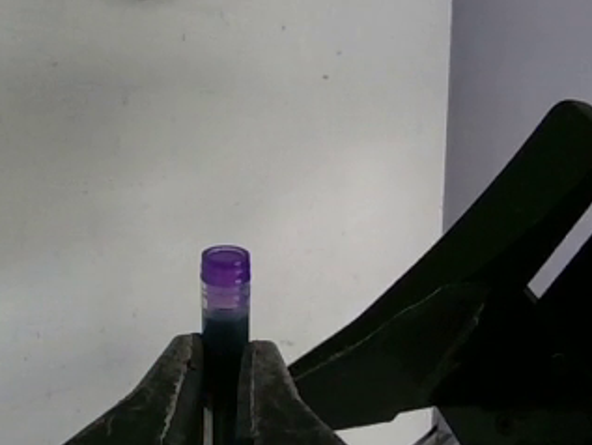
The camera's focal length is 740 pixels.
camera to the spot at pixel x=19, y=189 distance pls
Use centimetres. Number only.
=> 27.6
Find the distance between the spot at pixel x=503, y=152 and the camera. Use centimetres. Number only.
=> 66.4
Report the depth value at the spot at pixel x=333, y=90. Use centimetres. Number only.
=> 46.3
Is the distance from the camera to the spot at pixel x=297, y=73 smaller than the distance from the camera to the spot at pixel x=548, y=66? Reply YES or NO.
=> YES
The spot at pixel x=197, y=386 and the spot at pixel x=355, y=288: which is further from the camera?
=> spot at pixel x=355, y=288
